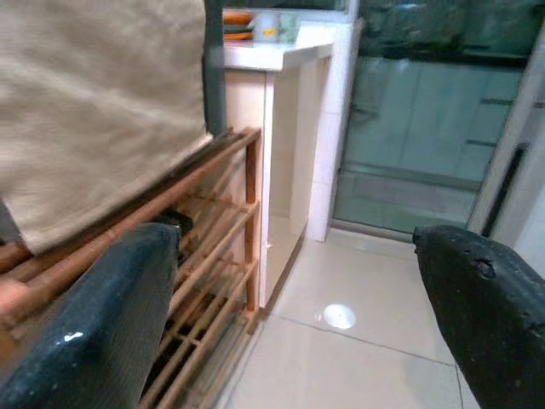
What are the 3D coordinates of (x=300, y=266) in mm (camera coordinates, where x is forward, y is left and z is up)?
(1247, -101, -242)

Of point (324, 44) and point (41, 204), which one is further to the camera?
point (324, 44)

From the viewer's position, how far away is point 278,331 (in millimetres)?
1015

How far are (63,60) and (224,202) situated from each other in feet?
1.59

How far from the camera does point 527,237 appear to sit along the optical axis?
1.07 meters

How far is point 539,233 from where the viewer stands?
1049 millimetres

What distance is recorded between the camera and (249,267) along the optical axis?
0.90 meters

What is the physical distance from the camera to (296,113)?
906mm

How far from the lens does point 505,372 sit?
0.220ft

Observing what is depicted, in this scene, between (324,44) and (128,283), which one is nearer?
(128,283)

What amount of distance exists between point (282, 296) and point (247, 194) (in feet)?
1.48

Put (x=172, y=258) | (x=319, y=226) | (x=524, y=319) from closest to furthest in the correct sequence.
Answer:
(x=524, y=319), (x=172, y=258), (x=319, y=226)

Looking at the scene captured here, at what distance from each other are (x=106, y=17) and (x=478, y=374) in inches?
15.91

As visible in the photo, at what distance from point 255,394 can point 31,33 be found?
34.46 inches

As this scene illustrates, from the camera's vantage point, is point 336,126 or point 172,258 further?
point 336,126

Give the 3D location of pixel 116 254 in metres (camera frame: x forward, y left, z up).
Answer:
(0.072, 0.033, -0.012)

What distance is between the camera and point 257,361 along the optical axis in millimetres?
939

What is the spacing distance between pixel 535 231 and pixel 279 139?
85.5cm

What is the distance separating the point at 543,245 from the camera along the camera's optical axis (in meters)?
1.06

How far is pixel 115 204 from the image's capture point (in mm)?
400

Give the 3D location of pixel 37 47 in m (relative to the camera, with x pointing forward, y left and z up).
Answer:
(0.290, 0.198, 0.128)

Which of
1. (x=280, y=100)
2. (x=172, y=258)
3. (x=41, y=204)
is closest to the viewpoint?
(x=172, y=258)

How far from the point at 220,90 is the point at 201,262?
35.0 cm
